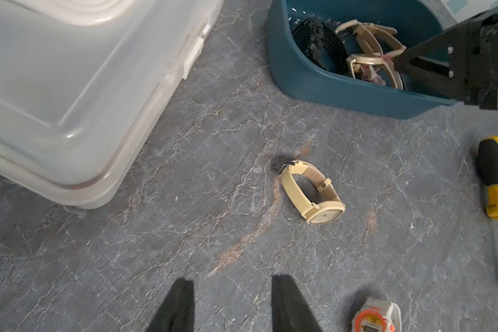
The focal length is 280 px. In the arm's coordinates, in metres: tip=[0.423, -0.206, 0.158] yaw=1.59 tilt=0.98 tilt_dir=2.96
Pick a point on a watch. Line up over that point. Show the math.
Watch: at (323, 212)
Spot straight below the gripper: (176, 292)
Offset right in the image: about 0.121 m
Offset up in the image: about 0.059 m
Image right, in the arm's axes = (cos(yaw), sin(yaw)) = (cos(1.59), sin(1.59)) = (-0.019, 1.000)
Image up, in the arm's axes = (-sin(yaw), cos(yaw)) = (-1.000, -0.019)
Move = offset right * image right + offset up * image up = 0.121 * (-0.019, 1.000) + 0.059 * (-1.000, -0.019) = (-0.061, 0.120) m
New position = tip + move = (0.423, -0.206) + (-0.061, 0.120) = (0.362, -0.086) m
Length of the move = sqrt((-0.061)^2 + 0.120^2) = 0.135 m
Lined up already (within 0.02 m)? 0.135 >= 0.02, so no
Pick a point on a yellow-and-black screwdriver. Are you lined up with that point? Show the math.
Yellow-and-black screwdriver: at (494, 163)
Spot straight below the gripper: (176, 292)
Offset right in the image: about 0.400 m
Offset up in the image: about 0.137 m
Image right, in the arm's axes = (cos(yaw), sin(yaw)) = (cos(1.59), sin(1.59)) = (-0.019, 1.000)
Image up, in the arm's axes = (-sin(yaw), cos(yaw)) = (-1.000, -0.019)
Move = offset right * image right + offset up * image up = 0.400 * (-0.019, 1.000) + 0.137 * (-1.000, -0.019) = (-0.145, 0.397) m
New position = tip + move = (0.423, -0.206) + (-0.145, 0.397) = (0.278, 0.191) m
Length of the move = sqrt((-0.145)^2 + 0.397^2) = 0.423 m
Lined up (within 0.02 m)? 0.423 >= 0.02, so no
